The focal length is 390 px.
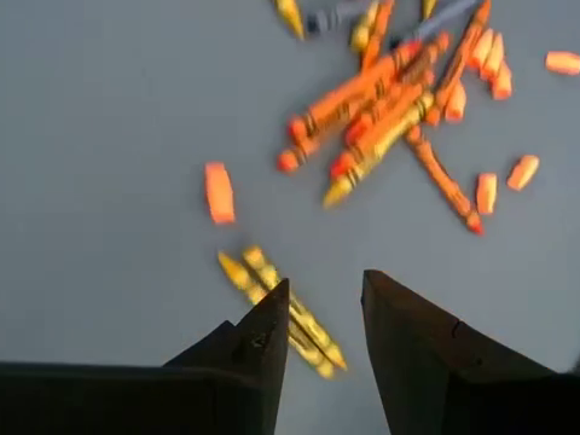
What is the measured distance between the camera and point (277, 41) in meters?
0.192

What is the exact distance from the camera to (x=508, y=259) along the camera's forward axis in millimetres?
282

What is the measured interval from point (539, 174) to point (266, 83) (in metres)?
0.219

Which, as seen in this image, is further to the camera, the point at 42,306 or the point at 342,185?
the point at 342,185

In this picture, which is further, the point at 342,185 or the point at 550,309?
the point at 550,309

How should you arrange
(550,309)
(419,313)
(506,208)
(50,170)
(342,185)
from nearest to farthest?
(419,313), (50,170), (342,185), (506,208), (550,309)

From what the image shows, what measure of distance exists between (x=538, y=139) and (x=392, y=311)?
0.267m

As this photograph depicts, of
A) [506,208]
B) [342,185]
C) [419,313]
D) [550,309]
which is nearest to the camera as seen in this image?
[419,313]

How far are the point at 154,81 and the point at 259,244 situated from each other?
0.294 feet

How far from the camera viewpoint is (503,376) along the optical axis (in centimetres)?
5.6

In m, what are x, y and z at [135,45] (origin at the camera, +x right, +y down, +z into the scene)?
(-0.066, -0.073, 0.165)

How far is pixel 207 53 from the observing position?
178 millimetres

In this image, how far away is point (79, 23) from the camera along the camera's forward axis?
155 mm

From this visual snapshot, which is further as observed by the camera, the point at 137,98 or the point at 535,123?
the point at 535,123

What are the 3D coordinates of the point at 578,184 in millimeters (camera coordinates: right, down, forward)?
(226, -26, 311)

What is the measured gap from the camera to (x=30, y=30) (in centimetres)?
14.9

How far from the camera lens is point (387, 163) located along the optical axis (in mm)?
228

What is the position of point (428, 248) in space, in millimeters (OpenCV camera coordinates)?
(87, 19, 248)

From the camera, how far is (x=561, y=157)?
0.298m

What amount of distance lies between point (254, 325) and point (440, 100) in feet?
0.673

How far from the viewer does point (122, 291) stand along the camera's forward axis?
0.171 metres

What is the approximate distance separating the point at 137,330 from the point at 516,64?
286 mm

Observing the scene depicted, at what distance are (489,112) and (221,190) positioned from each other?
7.50 inches
